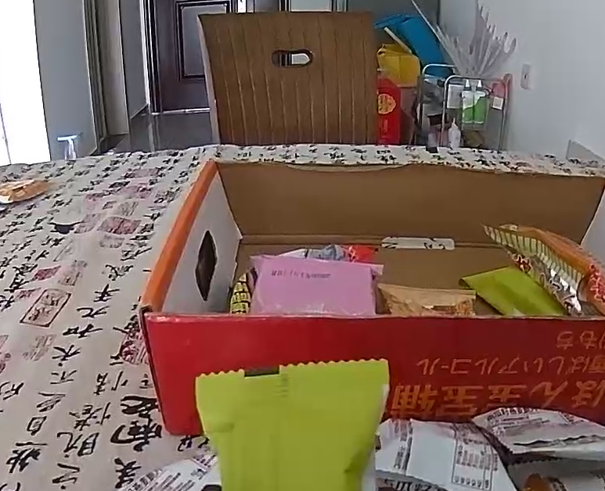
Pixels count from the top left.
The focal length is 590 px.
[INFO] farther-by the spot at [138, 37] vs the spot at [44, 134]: 1.57 meters
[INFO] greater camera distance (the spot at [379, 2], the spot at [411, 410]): The spot at [379, 2]
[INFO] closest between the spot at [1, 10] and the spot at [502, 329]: The spot at [502, 329]
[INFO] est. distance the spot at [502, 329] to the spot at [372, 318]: 0.06 meters
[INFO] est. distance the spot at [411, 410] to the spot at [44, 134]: 2.79 meters
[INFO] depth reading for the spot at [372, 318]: 0.23 meters
